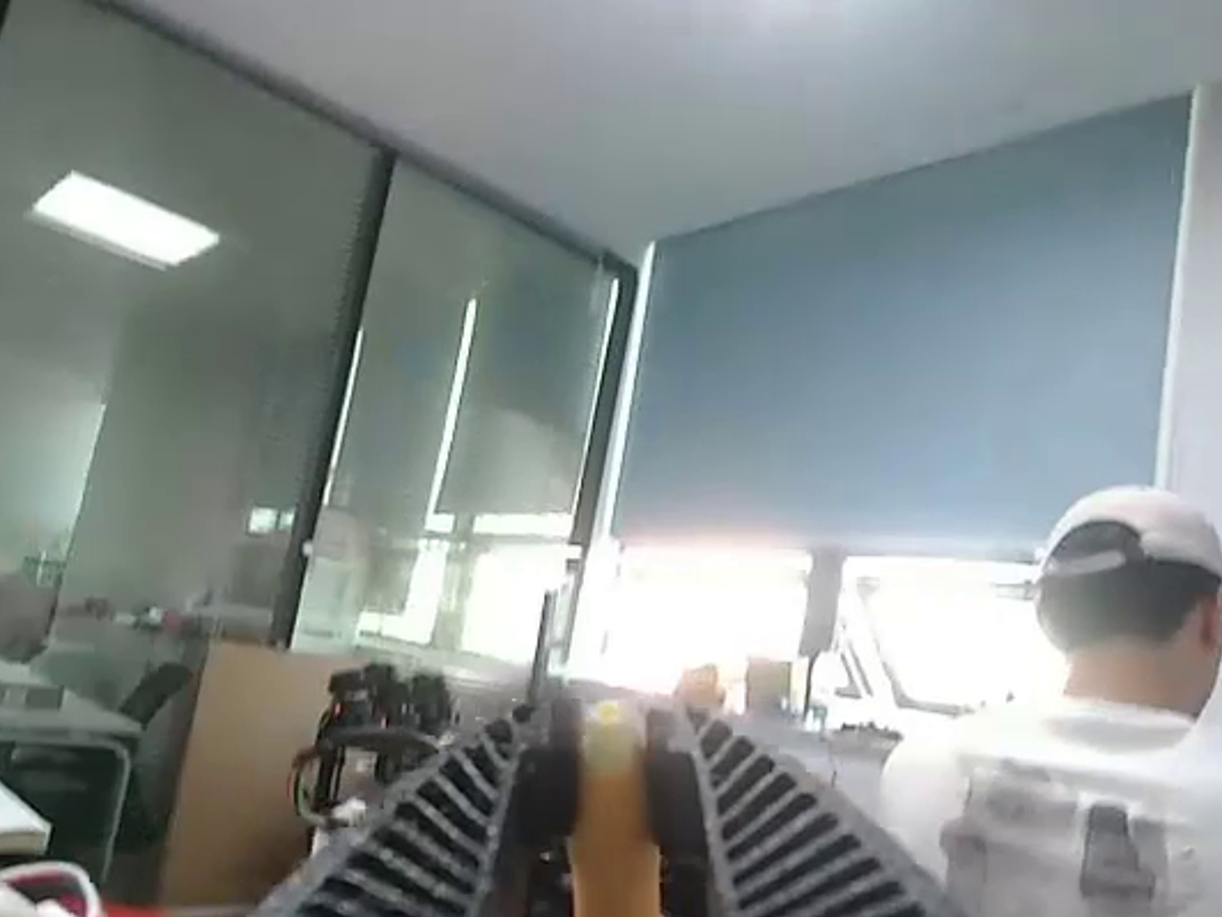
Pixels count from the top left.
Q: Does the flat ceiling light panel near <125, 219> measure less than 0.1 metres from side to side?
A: No.
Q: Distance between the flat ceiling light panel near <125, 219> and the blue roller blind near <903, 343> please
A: About 1.92 metres.
